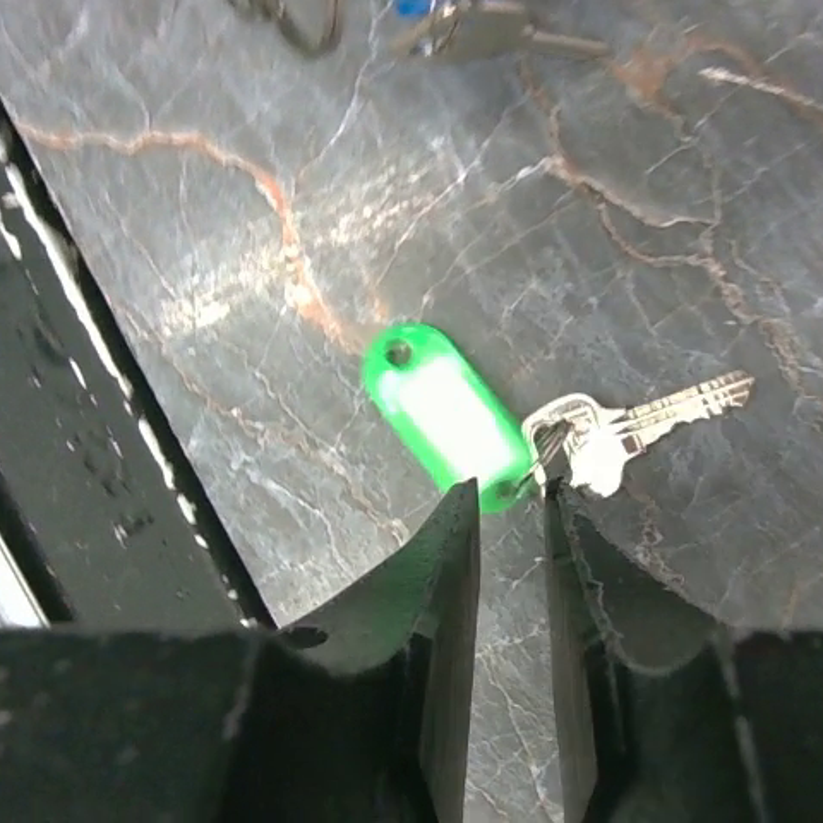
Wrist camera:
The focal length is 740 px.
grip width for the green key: 2.2 centimeters
